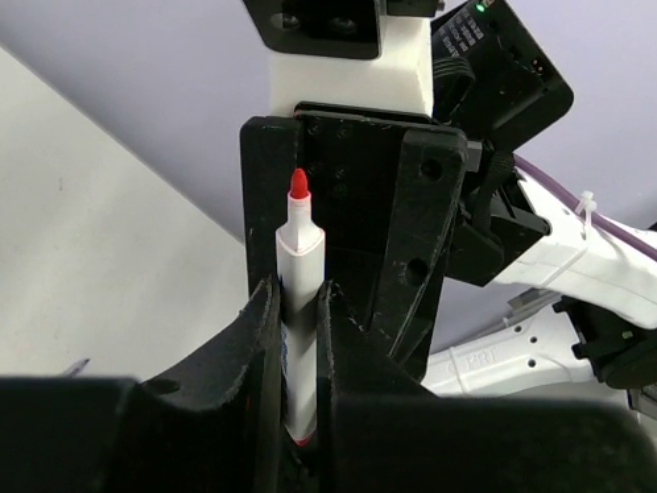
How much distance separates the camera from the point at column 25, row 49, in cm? ~65.2 centimetres
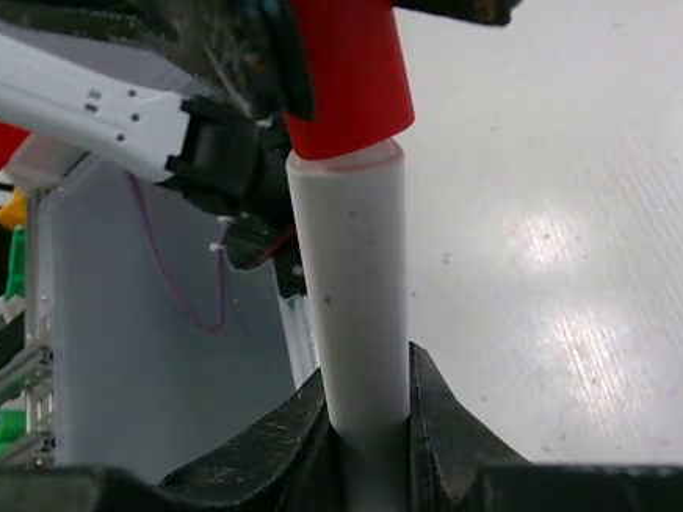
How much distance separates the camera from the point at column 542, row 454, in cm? ~39.6 centimetres
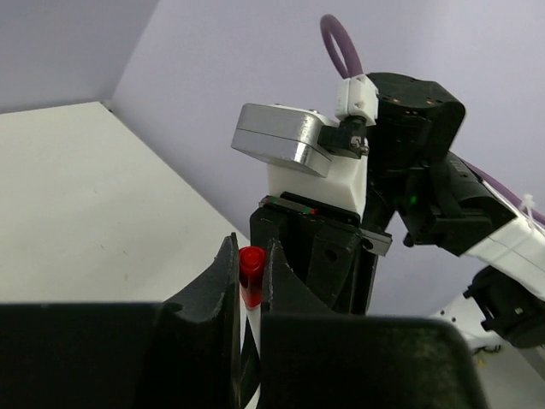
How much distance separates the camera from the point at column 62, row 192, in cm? ~55.2 centimetres
